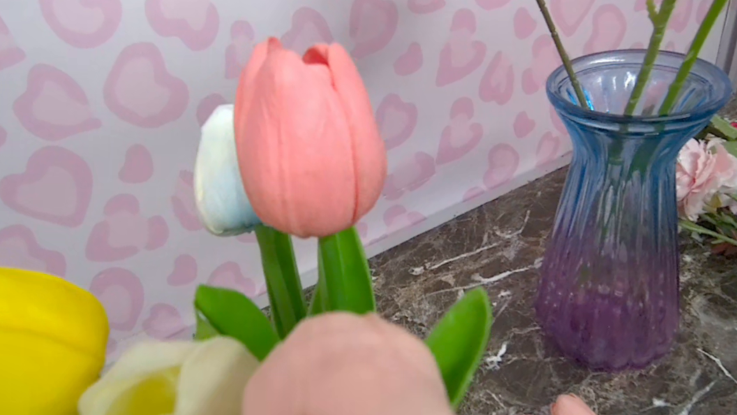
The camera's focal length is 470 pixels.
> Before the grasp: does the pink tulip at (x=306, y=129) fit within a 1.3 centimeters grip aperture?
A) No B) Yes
A
